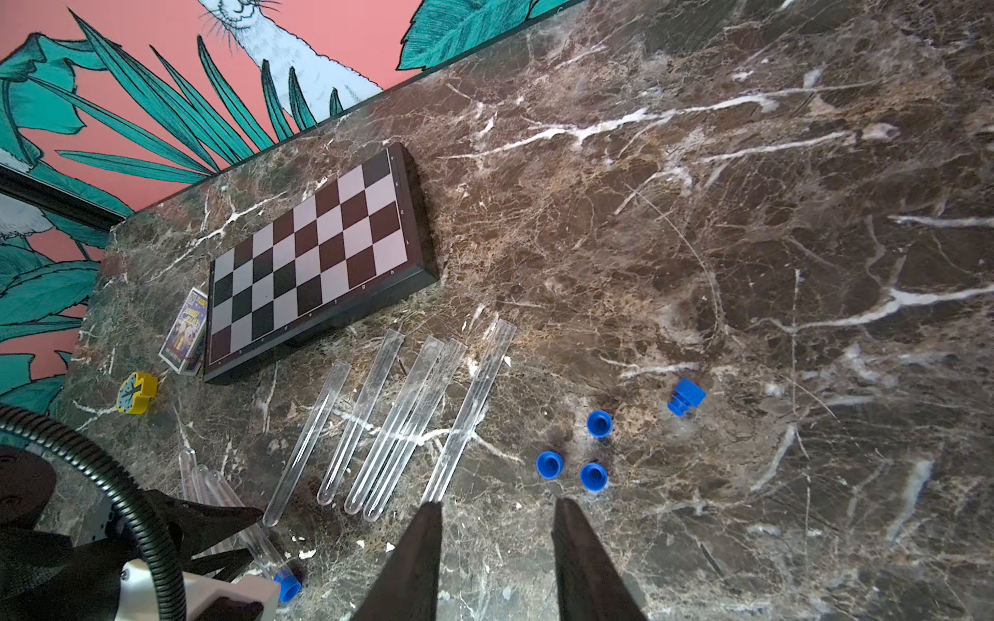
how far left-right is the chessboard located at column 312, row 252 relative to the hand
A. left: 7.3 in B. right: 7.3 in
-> A
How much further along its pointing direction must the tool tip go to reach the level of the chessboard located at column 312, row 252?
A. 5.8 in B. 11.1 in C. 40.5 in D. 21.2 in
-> B
